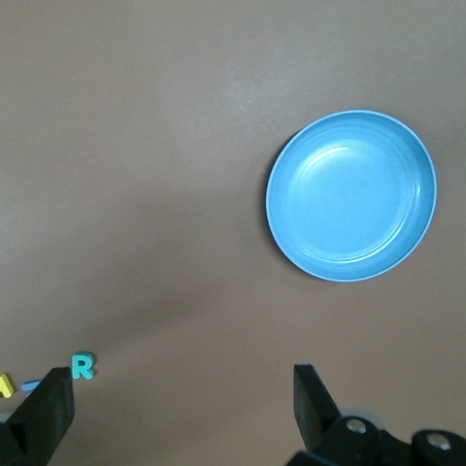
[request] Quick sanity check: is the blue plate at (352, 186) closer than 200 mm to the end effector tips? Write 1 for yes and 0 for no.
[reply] 0
